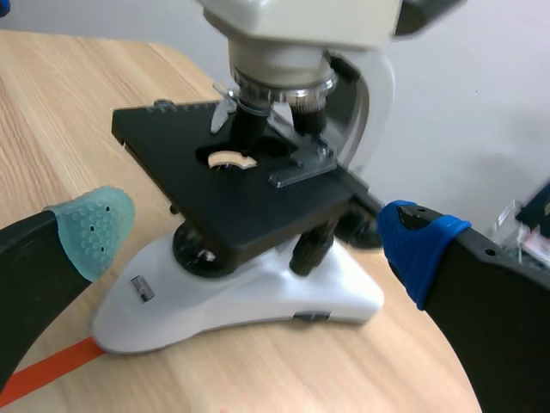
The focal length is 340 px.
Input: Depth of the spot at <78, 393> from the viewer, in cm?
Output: 25.7 centimetres
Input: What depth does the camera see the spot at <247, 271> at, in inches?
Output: 12.2 inches
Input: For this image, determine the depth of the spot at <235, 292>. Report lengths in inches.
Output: 11.8 inches
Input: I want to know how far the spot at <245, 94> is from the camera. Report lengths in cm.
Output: 20.4 centimetres
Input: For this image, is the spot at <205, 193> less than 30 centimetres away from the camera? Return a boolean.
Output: true
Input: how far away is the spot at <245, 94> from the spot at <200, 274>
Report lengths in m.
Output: 0.156 metres
